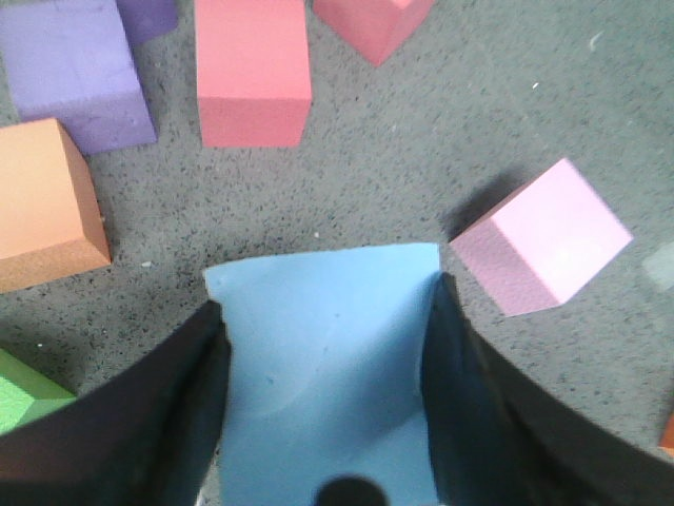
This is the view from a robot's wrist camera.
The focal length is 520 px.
Would a gripper entering from the left border of the photo reach the large orange cube at 53,236 sooner than one entering from the right border?
=> yes
Told to pick the object farther left in the photo, which should the robot choose: the large orange cube at 53,236 or the block at 534,250?
=> the large orange cube
